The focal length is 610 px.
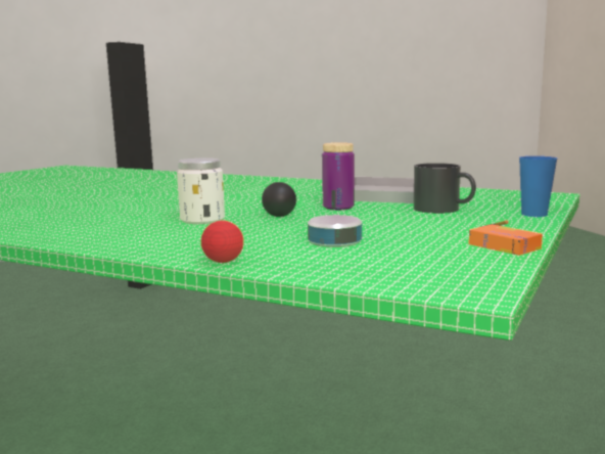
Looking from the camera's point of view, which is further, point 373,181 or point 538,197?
point 373,181

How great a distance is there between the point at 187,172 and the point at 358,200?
1.302 ft

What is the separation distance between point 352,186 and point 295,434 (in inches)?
37.67

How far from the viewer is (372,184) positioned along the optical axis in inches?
59.55

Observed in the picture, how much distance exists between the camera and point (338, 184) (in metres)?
1.191

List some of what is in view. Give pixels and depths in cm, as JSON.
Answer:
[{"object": "can", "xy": [334, 230], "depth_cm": 90.1}, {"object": "ball", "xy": [279, 199], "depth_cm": 111.4}, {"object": "box", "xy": [506, 239], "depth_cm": 85.2}, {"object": "jar", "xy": [337, 176], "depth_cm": 118.8}]

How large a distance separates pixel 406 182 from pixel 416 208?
30.9 centimetres

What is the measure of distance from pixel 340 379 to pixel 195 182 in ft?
4.291

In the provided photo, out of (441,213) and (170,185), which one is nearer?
(441,213)

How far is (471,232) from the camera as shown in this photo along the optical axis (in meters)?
0.901

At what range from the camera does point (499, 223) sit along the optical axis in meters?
1.028

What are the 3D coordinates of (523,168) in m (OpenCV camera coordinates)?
(0.408, -0.109, 1.096)

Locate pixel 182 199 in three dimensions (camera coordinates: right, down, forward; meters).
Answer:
(-0.213, -0.048, 1.099)

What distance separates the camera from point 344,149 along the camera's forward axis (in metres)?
1.182

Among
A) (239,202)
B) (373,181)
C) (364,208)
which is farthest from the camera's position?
(373,181)

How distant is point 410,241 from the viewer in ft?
3.069

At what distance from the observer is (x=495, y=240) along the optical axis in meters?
0.868

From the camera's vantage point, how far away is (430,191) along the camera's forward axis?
1151 millimetres
